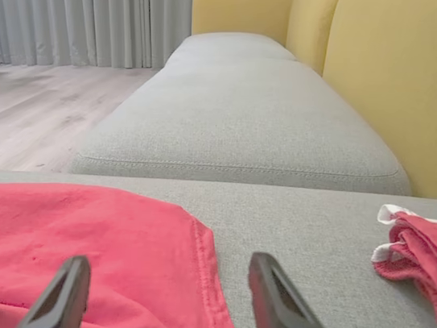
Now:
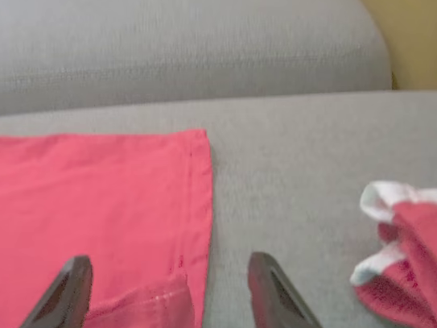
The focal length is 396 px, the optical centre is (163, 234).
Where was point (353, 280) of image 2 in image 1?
[373, 259]
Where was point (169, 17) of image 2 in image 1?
[247, 138]
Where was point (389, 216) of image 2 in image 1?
[396, 221]
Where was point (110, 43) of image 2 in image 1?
[203, 149]
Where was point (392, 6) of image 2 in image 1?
[413, 153]
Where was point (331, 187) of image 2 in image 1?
[361, 227]
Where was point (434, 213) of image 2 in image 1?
[421, 219]
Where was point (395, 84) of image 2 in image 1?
hidden
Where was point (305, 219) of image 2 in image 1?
[344, 238]
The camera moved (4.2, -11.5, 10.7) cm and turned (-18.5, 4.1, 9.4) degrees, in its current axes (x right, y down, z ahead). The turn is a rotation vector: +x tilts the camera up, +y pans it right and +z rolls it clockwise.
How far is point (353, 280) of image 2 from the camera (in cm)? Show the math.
In image 1: (373, 259)
Lens distortion: small
With the camera's turn undone = (373, 259) rotated by (18.5, -4.1, -9.4) degrees = (337, 97)
Parallax in y = 97 - 280 = -183 px
Pixels from centre = 97 - 234 = -137 px
Depth = (focal length * move down - pixels from centre * move ahead) / parallax = (396 * (-11.5) - (-137) * 10.7) / (-183) = (-4554 - (-1465.9)) / (-183) = -3088.1 / (-183) = 16.9 cm
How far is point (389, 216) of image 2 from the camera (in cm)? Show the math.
In image 1: (396, 221)
Lens distortion: small
With the camera's turn undone = (396, 221) rotated by (18.5, -4.1, -9.4) degrees = (360, 52)
Parallax in y = 52 - 216 = -164 px
Pixels from centre = 52 - 234 = -182 px
Depth = (focal length * move down - pixels from centre * move ahead) / parallax = (396 * (-11.5) - (-182) * 10.7) / (-164) = (-4554 - (-1947.4)) / (-164) = -2606.6 / (-164) = 15.9 cm
